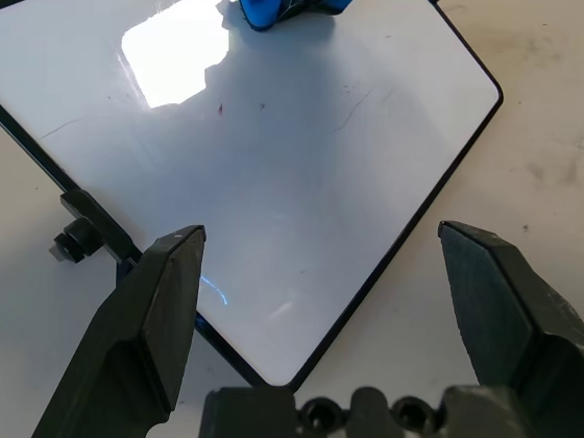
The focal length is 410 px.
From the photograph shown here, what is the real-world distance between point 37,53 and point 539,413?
0.722ft

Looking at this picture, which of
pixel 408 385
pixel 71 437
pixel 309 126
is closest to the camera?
pixel 71 437

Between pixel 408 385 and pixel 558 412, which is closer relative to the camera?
pixel 558 412

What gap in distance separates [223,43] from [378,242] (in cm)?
13.9

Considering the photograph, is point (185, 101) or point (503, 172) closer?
point (185, 101)

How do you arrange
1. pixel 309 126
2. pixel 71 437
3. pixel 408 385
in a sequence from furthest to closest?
pixel 309 126, pixel 408 385, pixel 71 437

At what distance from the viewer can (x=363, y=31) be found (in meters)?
0.28

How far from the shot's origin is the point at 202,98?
21.2cm

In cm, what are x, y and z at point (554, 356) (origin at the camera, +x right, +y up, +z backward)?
(4.6, -2.4, -7.2)

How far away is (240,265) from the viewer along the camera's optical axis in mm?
195

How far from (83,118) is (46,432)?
15.4cm

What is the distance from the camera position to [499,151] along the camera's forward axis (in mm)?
295

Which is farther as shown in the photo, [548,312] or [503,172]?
[503,172]

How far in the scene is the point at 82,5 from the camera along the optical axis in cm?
19.8

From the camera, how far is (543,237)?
24.1 centimetres

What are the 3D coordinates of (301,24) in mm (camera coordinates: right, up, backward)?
(6, 120, -254)

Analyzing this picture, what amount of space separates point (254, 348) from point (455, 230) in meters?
0.11

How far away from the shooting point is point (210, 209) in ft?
0.65

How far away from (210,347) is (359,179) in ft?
0.40

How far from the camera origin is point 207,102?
8.34 inches

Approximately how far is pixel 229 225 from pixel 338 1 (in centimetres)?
15.8

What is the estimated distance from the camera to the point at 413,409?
5.8cm

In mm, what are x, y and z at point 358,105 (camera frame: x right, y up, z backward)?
(41, 70, -257)
